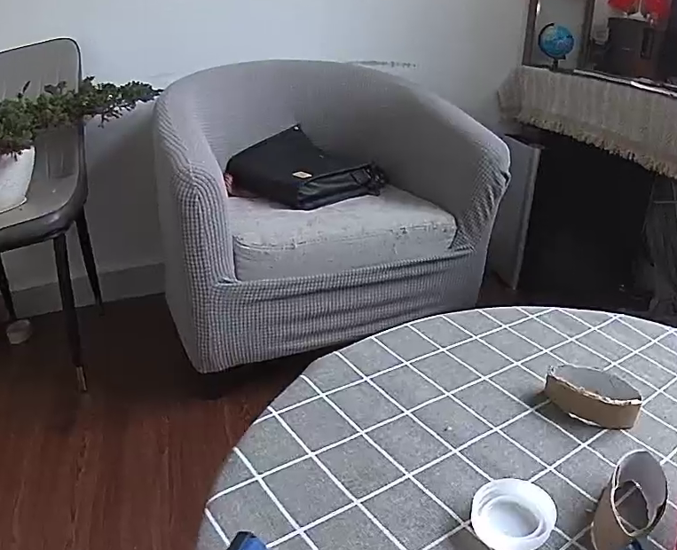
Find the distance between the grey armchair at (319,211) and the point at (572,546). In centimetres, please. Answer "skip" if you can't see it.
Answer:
98.9
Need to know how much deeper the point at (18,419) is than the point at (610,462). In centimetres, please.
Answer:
84.7
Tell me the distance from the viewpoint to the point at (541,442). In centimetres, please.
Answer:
27.9
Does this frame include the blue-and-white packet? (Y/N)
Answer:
N
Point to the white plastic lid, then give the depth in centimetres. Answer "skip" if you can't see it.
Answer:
(512,514), 22.9 cm
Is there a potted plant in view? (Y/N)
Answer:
Y
